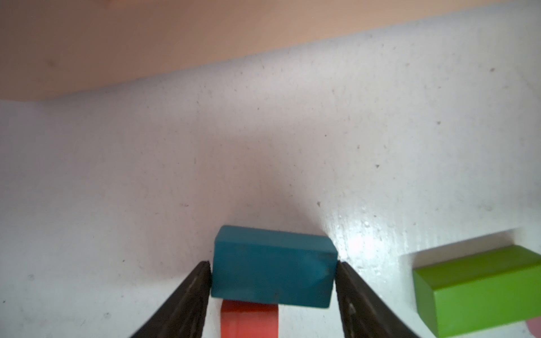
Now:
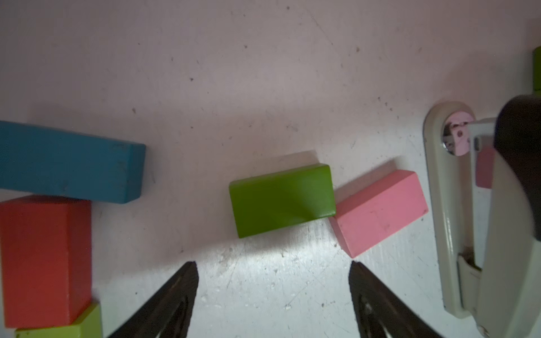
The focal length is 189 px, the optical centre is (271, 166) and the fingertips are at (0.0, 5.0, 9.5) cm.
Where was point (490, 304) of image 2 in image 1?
out of view
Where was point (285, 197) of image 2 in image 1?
[495, 297]
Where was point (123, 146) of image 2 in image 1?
[330, 255]
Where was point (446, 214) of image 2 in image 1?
out of view
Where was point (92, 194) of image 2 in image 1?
[299, 301]
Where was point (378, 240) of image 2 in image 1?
out of view
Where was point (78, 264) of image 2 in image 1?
out of view
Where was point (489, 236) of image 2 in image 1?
out of view
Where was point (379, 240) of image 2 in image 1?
out of view
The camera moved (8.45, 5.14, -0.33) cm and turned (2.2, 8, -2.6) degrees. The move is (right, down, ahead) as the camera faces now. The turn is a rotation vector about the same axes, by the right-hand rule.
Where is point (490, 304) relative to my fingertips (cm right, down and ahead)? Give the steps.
Match in image 1: out of view, so can't triangulate
Depth ≈ 12.1 cm
Right of the camera ≈ 14.1 cm
Down from the camera ≈ 8.3 cm
From the fingertips = (right, down, depth) - fingertips = (14.1, 8.3, 12.1) - (0.0, 5.0, 9.5) = (14.1, 3.3, 2.6) cm
Between the fingers? no
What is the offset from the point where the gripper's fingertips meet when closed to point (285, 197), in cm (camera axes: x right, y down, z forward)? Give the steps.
Match in image 1: (495, 297)
Lens distortion: small
Without the rotation = (495, 297) rotated by (-2.2, -8, 2.6) degrees = (440, 298)
Parallax in x = 440 - 285 = 155 px
Pixels from centre = 440 - 271 = 169 px
Depth = (focal length × move right - pixels from centre × move ahead) / parallax = (189 × 8.45 - 169 × (-0.33)) / 155 = (1597.05 - (-55.77)) / 155 = 1652.82 / 155 = 10.7 cm
Right of the camera ≈ 0.8 cm
Down from the camera ≈ 1.6 cm
From the fingertips = (right, down, depth) - fingertips = (0.8, 1.6, 10.7) - (0.0, 5.0, 9.5) = (0.8, -3.4, 1.2) cm
Between the fingers? no
